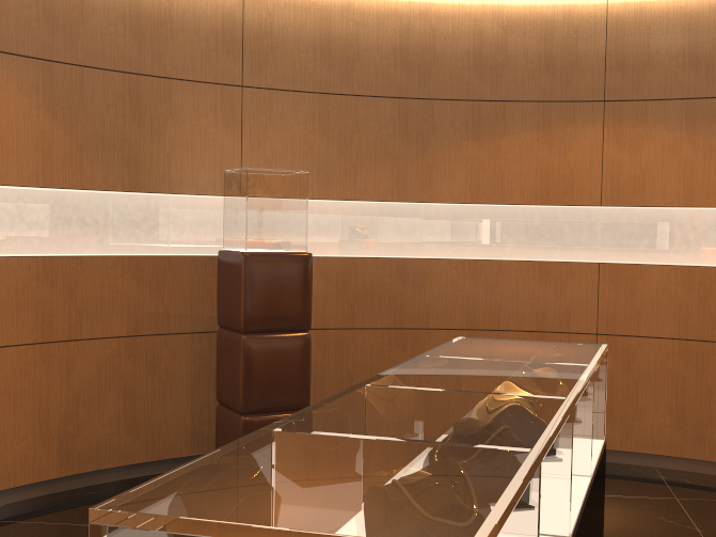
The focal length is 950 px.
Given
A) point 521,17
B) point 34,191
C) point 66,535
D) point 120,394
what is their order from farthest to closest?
point 521,17 > point 120,394 > point 34,191 > point 66,535

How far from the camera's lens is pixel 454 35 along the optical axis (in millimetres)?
6801

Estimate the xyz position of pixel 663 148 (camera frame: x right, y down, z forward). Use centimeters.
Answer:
(213, -83, 646)

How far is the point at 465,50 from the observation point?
6.80m

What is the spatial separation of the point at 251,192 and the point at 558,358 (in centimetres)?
293

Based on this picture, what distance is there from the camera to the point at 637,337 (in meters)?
6.58

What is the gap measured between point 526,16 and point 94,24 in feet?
9.66

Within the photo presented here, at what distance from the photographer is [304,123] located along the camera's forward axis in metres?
6.68

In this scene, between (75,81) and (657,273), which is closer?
(75,81)

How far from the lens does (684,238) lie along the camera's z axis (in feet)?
21.0

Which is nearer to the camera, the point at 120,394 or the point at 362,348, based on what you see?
the point at 120,394

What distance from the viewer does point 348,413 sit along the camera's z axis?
2199 mm

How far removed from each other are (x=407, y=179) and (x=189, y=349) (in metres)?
1.94

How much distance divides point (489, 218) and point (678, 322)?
5.01 ft

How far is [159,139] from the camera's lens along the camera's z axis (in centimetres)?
623

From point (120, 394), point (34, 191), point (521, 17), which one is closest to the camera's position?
point (34, 191)

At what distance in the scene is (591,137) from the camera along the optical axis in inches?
262

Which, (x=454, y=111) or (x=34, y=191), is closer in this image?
(x=34, y=191)

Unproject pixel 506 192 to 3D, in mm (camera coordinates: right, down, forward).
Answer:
(1077, -550, 6815)

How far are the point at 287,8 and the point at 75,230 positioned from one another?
211 centimetres

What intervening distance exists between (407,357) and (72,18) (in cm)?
316

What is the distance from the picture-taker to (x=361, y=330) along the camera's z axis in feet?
22.4

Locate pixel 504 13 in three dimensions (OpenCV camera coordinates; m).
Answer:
(1.05, -1.84, 6.77)
